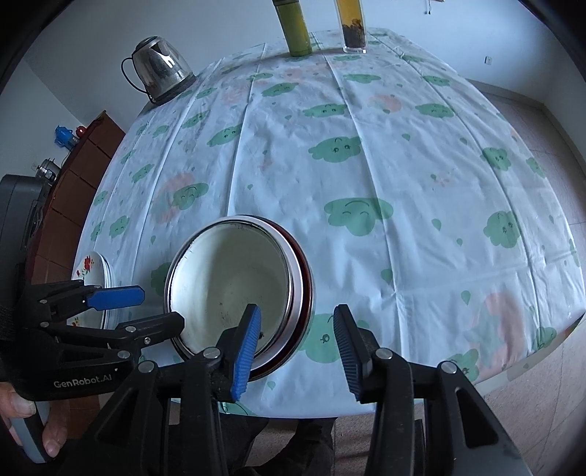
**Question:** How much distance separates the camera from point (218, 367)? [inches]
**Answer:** 2.8

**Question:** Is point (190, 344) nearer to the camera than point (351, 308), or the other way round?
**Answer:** point (190, 344)

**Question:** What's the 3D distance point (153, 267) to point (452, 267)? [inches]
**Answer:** 13.8

